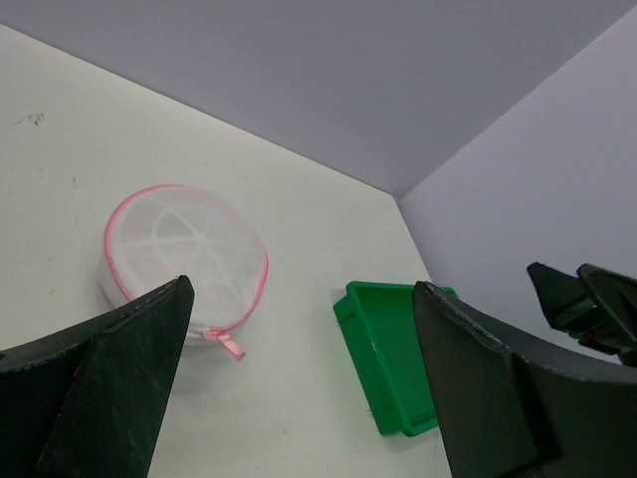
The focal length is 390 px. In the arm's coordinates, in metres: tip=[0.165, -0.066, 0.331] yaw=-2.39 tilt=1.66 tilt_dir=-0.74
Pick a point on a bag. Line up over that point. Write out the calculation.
Bag: pixel (184, 253)
Going straight down, the gripper lands at: (60, 477)
Gap right in the image ≈ 0.000 m
Gap up in the image ≈ 0.161 m
Image right, in the arm's axes = (cos(yaw), sin(yaw)) = (cos(-2.39), sin(-2.39)) = (-0.731, -0.683)
Image up, in the arm's axes = (-sin(yaw), cos(yaw)) = (0.683, -0.731)
Move = gap right × image right + gap up × image up = 0.000 × (-0.731, -0.683) + 0.161 × (0.683, -0.731) = (0.110, -0.118) m
New position = tip + move = (0.165, -0.066) + (0.110, -0.118) = (0.275, -0.184) m
Distance to move = √(0.110² + (-0.118)²) = 0.161 m
Lined up before moving (within 0.02 m)? 0.161 ≥ 0.02, so no
